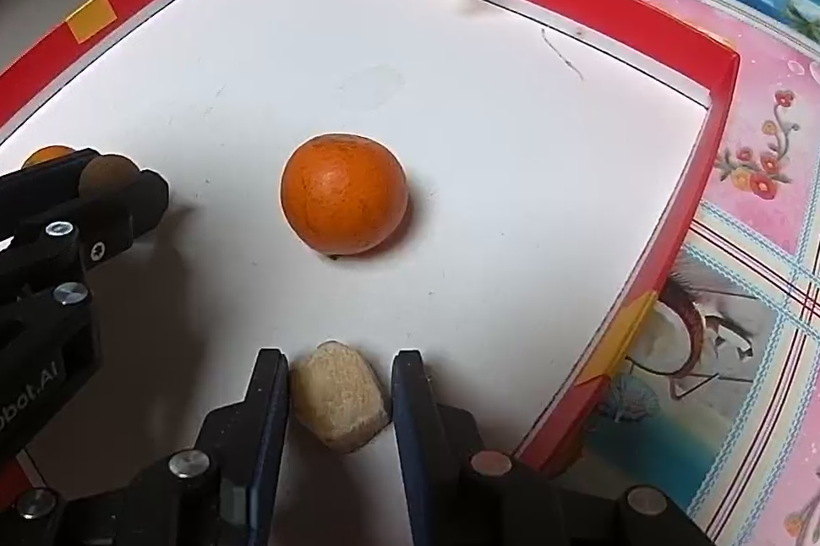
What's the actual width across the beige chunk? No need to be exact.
It's about 21 millimeters across.
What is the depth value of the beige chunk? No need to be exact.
The depth is 111 millimeters.
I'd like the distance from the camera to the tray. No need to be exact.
I'd estimate 124 millimeters.
